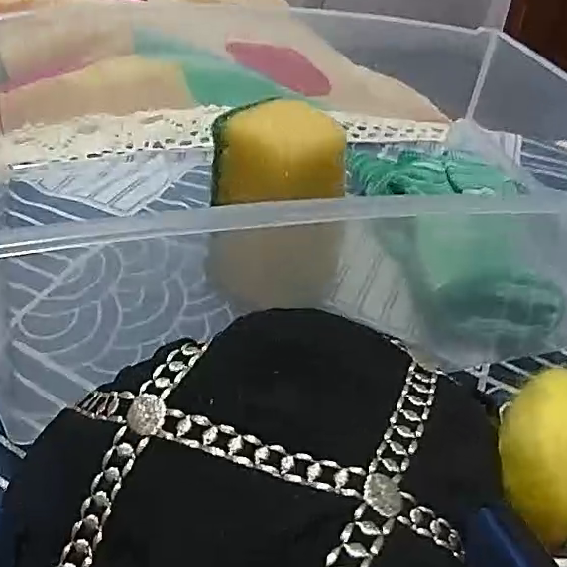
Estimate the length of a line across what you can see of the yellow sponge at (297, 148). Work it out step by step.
True size ≈ 3.8 cm
Endpoints: (214, 154), (346, 146)
Size in the image = √((346 - 214)² + (154 - 146)²) = 132 px
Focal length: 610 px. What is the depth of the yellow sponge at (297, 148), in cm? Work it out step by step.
Distance from the camera = focal length · true size / size in the image = 610 · 3.8 / 132 = 17.6 cm
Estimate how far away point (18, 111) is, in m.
0.26
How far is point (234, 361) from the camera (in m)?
0.12
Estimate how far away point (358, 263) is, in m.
0.14
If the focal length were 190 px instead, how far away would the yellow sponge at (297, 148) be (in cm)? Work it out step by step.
Distance from the camera = focal length · true size / size in the image = 190 · 3.8 / 132 = 5.5 cm
